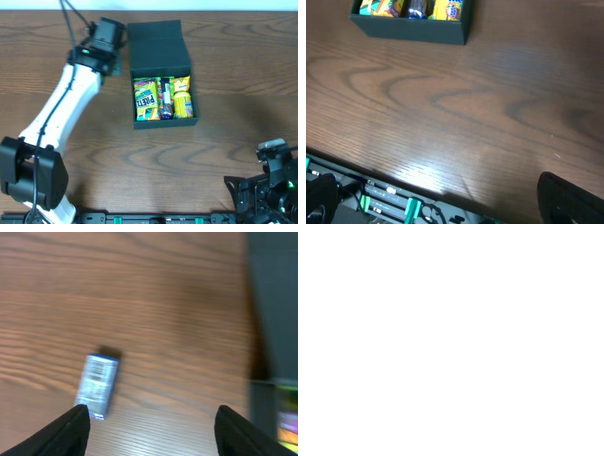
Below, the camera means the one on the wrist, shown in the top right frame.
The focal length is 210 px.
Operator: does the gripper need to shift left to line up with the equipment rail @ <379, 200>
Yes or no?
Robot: yes
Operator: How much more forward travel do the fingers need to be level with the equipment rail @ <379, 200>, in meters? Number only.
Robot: 0.192
